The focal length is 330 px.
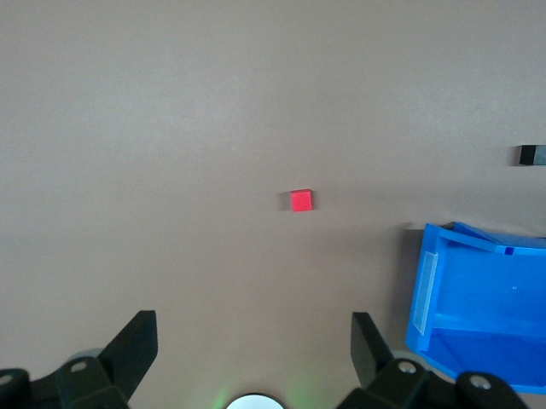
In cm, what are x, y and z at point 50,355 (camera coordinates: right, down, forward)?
(-48.8, 32.1, 71.2)

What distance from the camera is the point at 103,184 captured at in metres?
0.641

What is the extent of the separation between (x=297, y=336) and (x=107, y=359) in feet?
2.012

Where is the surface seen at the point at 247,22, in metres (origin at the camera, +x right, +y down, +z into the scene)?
(-0.049, -0.327, 0.579)

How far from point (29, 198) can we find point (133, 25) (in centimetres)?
39.4

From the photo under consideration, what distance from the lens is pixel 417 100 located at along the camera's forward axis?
1.936 ft

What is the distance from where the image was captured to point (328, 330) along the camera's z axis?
0.674 meters

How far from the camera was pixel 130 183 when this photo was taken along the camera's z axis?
0.638 m

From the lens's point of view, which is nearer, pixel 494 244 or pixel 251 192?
pixel 494 244

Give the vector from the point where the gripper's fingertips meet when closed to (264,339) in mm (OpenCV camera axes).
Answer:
(-12, 211, 520)

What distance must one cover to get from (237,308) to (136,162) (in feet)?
1.150

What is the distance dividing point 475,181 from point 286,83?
1.294 feet

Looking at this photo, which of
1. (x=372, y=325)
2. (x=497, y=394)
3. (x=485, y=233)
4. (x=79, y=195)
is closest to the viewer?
(x=497, y=394)

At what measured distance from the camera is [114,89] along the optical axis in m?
0.608

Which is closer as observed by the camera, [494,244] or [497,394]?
[497,394]

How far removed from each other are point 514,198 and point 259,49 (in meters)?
0.544

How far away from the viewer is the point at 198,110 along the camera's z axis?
0.609 meters

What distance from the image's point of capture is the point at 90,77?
0.607m

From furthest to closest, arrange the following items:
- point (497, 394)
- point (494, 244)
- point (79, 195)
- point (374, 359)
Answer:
point (79, 195), point (494, 244), point (374, 359), point (497, 394)

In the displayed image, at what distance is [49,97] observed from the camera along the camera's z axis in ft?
2.023

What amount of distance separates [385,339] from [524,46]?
59.5 cm

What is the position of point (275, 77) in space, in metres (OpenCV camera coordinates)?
(0.001, -0.235, 0.593)

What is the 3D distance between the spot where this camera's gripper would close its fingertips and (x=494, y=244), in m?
0.464

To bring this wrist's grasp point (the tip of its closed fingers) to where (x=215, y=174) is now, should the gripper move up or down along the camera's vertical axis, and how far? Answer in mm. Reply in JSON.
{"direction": "up", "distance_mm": 127}

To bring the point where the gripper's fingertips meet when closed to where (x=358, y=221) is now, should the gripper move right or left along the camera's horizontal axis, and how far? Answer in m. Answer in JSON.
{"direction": "right", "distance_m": 0.169}

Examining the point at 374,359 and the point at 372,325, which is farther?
the point at 372,325

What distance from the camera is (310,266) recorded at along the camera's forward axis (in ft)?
2.140
